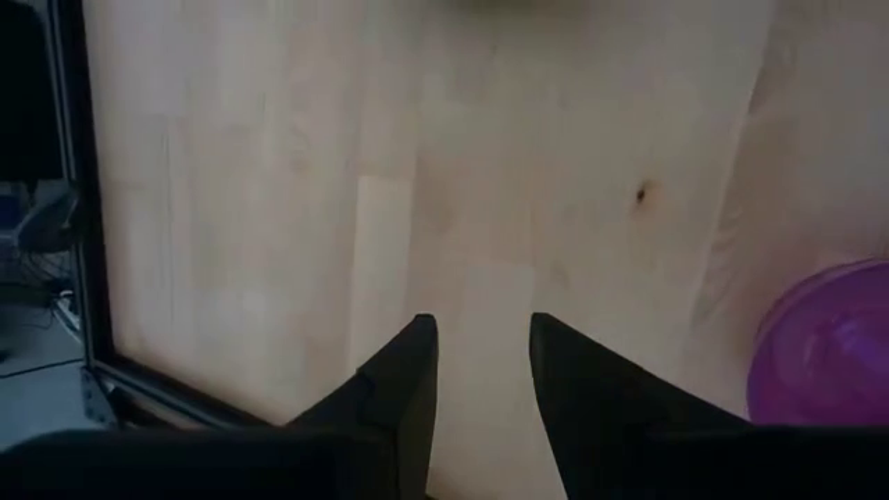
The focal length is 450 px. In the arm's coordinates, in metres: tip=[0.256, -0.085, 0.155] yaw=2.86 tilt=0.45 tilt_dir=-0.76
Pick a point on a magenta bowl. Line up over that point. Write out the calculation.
Magenta bowl: at (827, 364)
Where the gripper would land: (578, 249)
Gap right in the picture ≈ 0.119 m
Gap up in the picture ≈ -0.050 m
Picture right, in the arm's axes = (cos(yaw), sin(yaw)) = (cos(2.86), sin(2.86)) = (-0.961, 0.278)
Picture up, in the arm's axes = (-sin(yaw), cos(yaw)) = (-0.278, -0.961)
Move = gap right × picture right + gap up × picture up = 0.119 × (-0.961, 0.278) + (-0.050) × (-0.278, -0.961) = (-0.100, 0.081) m
New position = tip + move = (0.256, -0.085) + (-0.100, 0.081) = (0.156, -0.004) m
Length of the move = √((-0.100)² + 0.081²) = 0.129 m
Lined up before the move (within 0.02 m)? 0.129 ≥ 0.02, so no
